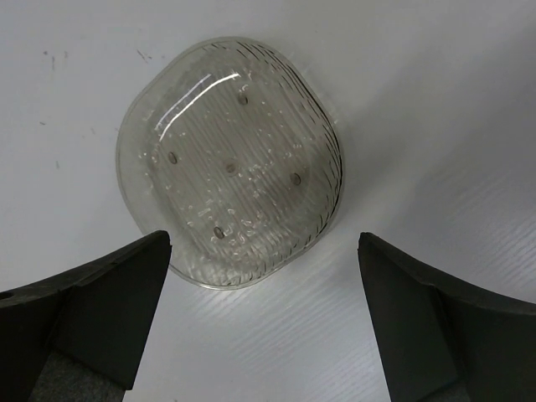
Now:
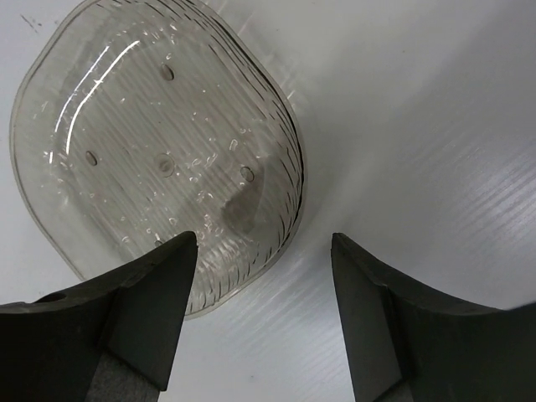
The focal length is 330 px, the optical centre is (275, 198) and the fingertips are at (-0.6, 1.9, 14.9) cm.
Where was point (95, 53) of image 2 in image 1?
[190, 80]
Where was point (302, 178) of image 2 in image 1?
[340, 183]
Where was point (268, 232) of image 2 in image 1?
[308, 224]
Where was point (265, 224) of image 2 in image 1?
[305, 218]
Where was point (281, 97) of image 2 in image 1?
[330, 122]
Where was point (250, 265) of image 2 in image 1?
[292, 249]
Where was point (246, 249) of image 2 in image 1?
[288, 237]
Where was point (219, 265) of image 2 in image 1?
[265, 249]
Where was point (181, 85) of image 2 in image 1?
[252, 109]
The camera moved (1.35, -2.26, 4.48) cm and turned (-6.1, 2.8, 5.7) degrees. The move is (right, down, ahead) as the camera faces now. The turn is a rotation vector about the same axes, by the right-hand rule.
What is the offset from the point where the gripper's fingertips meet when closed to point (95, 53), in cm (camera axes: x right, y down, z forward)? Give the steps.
Same point in image 1: (190, 80)
Lens distortion: small
Without the rotation = (190, 80) rotated by (6.1, -2.8, -5.7) degrees = (154, 47)
Disparity in x = 154 - 95 = 59 px
Pixels from centre = 154 - 275 = -121 px
Depth = (focal length * move right - pixels from centre * move ahead) / disparity = (330 * 1.35 - (-121) * 4.48) / 59 = (445.5 - (-542.08)) / 59 = 987.58 / 59 = 16.7 cm
Right of the camera ~ -9.2 cm
Down from the camera ~ -7.5 cm
Offset = (right, down, depth) - fingertips = (-9.2, -7.5, 16.7) - (-0.6, 1.9, 14.9) = (-8.6, -9.4, 1.8) cm
Between the fingers? no
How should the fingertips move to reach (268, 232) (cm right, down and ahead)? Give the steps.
Same point in image 1: (308, 224)
Lens distortion: small
Without the rotation = (308, 224) rotated by (6.1, -2.8, -5.7) degrees = (292, 186)
Disparity in y = 186 - 232 = -46 px
Pixels from centre = 186 - 198 = -12 px
Depth = (focal length * move down - pixels from centre * move ahead) / disparity = (330 * (-2.26) - (-12) * 4.48) / (-46) = (-745.8 - (-53.76)) / (-46) = -692.04 / (-46) = 15.0 cm
Right of the camera = (x - centre x) * depth / focal length = (268 - 275) * 15.0 / 330 = -0.3 cm
Down from the camera = (y - centre y) * depth / focal length = (232 - 198) * 15.0 / 330 = 1.5 cm
Offset = (right, down, depth) - fingertips = (-0.3, 1.5, 15.0) - (-0.6, 1.9, 14.9) = (0.3, -0.4, 0.1) cm
Between the fingers? yes
